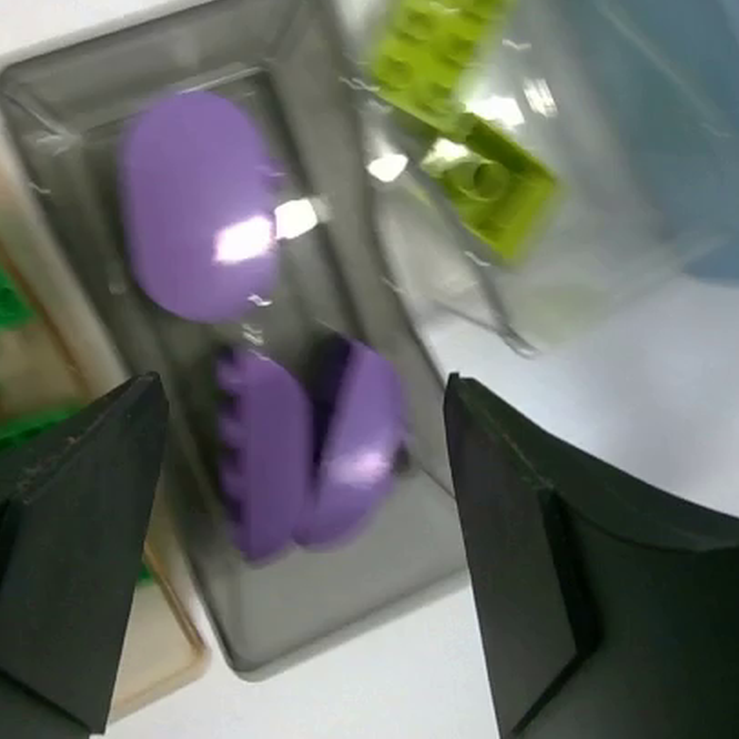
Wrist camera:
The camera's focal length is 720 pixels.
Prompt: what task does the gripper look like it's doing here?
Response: It looks like sorting toy bricks into bins by colour.

Prompt: Is the smoky grey bin near [57, 121] further left than the gripper is? Answer yes or no.
Response: yes

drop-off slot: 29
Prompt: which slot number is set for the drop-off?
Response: slot 29

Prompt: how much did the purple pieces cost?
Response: Can't tell from the photo.

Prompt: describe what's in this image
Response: A blurry wrist-camera view looks down past two dark gripper fingers at a grey bin holding purple plastic pieces, with a clear container of lime green bricks beside it and a tan container with green pieces at the left edge.

